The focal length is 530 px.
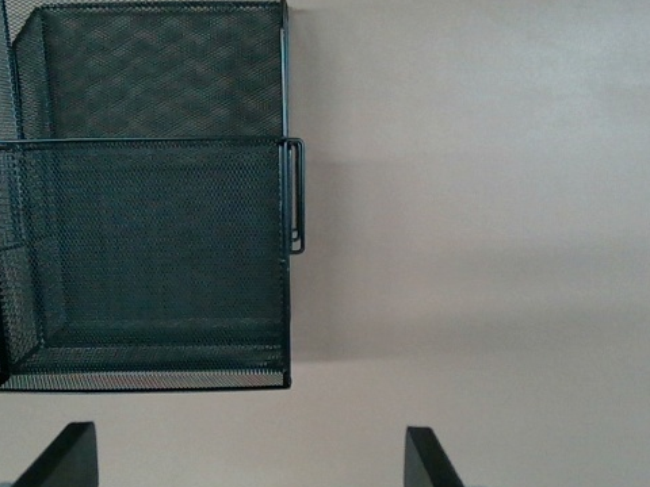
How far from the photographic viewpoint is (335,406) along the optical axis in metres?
0.589

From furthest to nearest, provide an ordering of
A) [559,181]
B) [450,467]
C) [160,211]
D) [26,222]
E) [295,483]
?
1. [295,483]
2. [559,181]
3. [160,211]
4. [26,222]
5. [450,467]

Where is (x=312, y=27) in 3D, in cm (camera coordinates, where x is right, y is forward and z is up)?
(-1.3, 51.8, 21.3)

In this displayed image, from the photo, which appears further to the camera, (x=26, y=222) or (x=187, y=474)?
(x=187, y=474)

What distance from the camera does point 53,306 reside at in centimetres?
51.3

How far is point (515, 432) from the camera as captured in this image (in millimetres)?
609

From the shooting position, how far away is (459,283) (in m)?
0.574

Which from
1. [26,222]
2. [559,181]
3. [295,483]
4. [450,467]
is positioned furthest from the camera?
[295,483]

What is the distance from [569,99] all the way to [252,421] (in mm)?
481

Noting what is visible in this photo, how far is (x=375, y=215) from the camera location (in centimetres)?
55.5

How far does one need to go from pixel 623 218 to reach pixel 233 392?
461mm

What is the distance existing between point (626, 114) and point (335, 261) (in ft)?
1.098

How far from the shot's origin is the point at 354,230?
0.556 meters

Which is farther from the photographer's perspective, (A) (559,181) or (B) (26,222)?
(A) (559,181)

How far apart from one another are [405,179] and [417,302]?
0.134 metres

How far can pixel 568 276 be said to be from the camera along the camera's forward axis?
0.582 meters

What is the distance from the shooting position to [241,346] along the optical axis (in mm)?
505

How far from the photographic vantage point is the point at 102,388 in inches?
15.96

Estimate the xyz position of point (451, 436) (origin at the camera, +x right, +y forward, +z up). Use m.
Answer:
(0.144, 0.605, -0.221)

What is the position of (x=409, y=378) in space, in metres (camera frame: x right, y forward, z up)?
(0.093, 0.589, -0.150)

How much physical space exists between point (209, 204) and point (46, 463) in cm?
42.4

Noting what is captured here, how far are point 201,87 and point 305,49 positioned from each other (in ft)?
0.363

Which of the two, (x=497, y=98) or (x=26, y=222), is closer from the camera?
(x=26, y=222)
